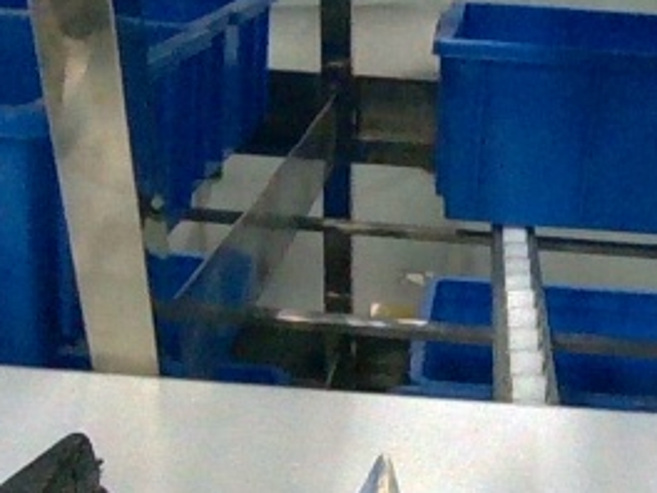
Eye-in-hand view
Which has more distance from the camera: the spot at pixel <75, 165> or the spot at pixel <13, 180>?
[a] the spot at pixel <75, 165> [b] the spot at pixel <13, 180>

b

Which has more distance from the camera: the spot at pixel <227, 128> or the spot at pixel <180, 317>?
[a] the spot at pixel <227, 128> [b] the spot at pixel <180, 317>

a

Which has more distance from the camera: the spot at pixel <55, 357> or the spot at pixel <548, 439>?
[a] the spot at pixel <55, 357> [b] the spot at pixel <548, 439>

a

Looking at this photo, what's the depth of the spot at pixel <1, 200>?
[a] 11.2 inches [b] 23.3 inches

b

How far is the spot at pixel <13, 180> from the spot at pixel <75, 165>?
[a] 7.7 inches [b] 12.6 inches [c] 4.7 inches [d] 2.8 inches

c

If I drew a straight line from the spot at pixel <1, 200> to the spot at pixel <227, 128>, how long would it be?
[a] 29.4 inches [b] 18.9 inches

b

